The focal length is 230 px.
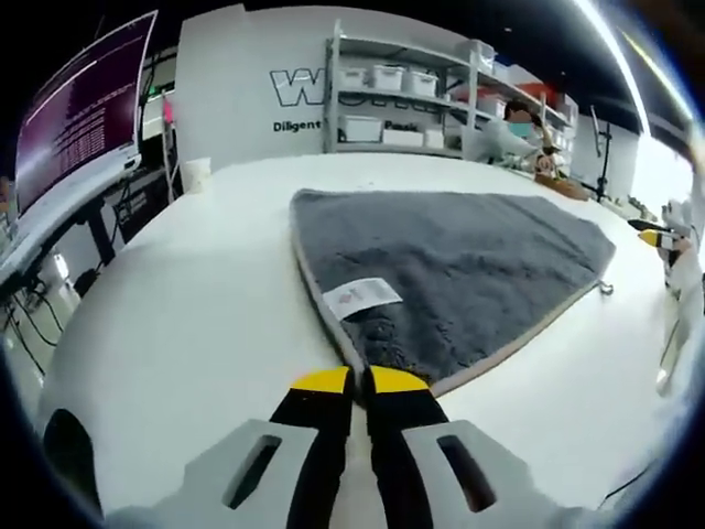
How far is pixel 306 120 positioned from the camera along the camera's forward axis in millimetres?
2217

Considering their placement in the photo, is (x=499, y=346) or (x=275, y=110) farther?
(x=275, y=110)

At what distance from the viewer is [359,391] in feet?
0.356

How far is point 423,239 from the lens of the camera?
0.255 m

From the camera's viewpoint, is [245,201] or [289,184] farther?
[289,184]

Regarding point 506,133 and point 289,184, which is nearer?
point 289,184

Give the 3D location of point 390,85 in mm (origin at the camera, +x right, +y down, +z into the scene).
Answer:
(310, -1644, 1682)

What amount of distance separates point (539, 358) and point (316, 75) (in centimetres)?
287.6

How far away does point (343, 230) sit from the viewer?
10.46 inches

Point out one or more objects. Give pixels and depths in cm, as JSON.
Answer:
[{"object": "grey towel", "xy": [463, 276], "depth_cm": 20.1}, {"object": "white bench", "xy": [187, 332], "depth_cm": 14.0}]

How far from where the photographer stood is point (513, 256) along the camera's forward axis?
23.4 cm

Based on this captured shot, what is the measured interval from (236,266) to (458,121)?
133.10 inches

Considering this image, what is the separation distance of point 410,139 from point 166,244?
2.562m

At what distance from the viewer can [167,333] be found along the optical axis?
0.135m

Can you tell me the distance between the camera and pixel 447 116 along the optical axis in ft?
8.150

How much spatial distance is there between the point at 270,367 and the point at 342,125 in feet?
8.146

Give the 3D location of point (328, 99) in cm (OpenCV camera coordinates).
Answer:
(-30.9, -179.9, 209.8)

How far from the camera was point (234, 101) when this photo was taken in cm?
180.2
